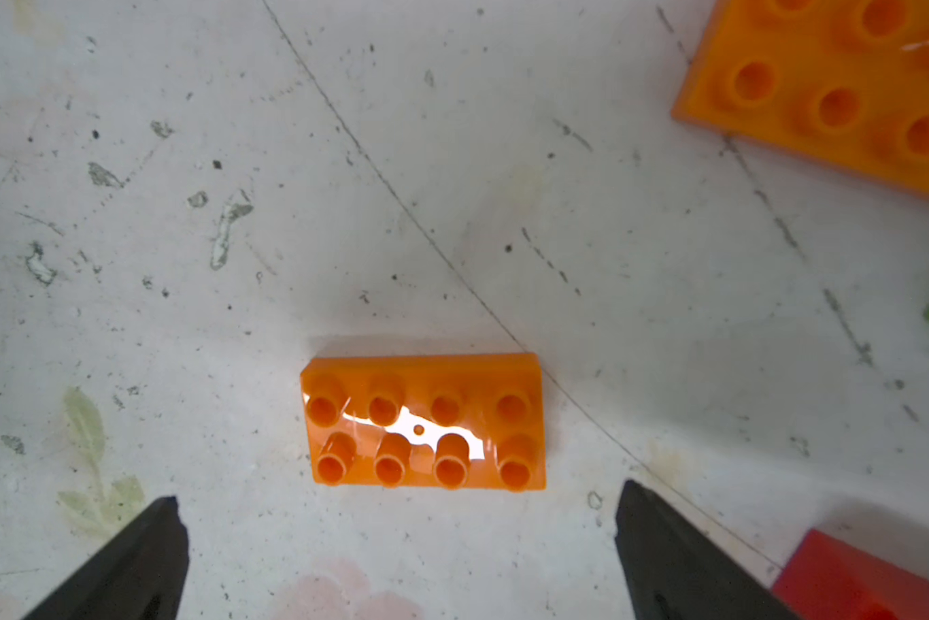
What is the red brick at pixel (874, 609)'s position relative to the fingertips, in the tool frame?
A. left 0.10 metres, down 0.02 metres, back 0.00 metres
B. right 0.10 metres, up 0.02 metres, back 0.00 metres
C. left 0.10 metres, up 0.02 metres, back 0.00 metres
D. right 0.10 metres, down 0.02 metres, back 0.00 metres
D.
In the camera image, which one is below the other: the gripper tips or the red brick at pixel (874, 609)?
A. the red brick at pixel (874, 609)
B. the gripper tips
A.
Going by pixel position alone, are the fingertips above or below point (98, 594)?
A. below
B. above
B.
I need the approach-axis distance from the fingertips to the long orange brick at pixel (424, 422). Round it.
0.03 metres.
